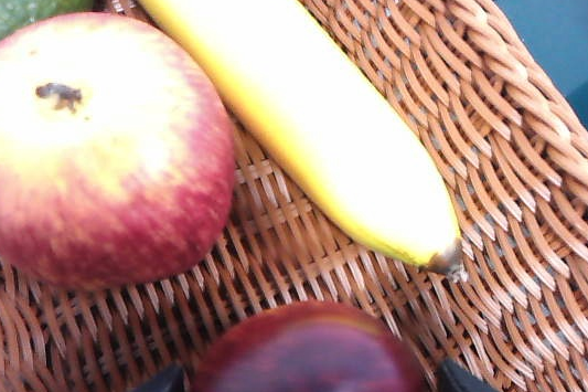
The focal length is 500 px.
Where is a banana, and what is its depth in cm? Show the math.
Location: (316, 135)
Edges: (269, 152), (360, 71)
Span in pixels = sqrt((360 - 269)^2 + (152 - 71)^2) = 122 px
Physical span ≈ 3.8 cm
Distance from the camera = focal length * physical span / span in pixels = 500 * 3.8 / 122 = 15.6 cm
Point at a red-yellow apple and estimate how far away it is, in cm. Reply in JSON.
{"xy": [89, 145], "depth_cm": 11.1}
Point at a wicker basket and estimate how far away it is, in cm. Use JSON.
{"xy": [547, 256], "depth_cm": 14.1}
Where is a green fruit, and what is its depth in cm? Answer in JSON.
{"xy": [7, 12], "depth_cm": 14.1}
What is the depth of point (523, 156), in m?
0.14
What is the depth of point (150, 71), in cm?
11.9
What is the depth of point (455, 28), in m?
0.15
